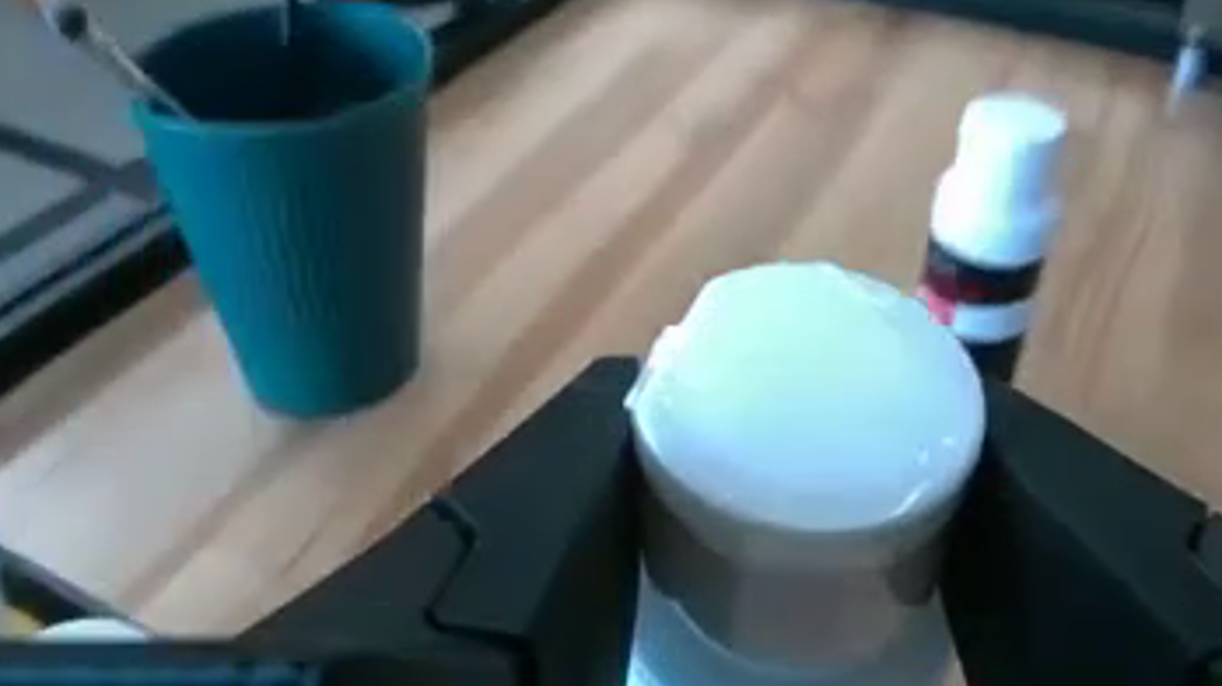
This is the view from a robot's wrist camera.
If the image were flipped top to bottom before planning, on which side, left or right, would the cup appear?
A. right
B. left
B.
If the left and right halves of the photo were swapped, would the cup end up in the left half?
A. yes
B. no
B.
